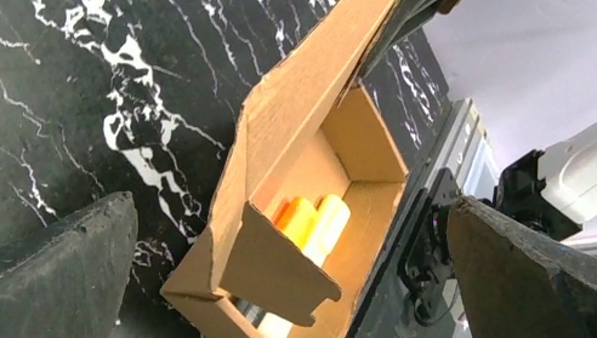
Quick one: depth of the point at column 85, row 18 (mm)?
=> 293 mm.
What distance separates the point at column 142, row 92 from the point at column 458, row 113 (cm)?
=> 56.0 cm.
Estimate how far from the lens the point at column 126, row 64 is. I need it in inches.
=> 12.2 in.
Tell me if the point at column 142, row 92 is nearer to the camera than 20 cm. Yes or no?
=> No.
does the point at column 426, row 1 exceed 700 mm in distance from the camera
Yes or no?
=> No.
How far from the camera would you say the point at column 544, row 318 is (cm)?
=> 9.3 cm.
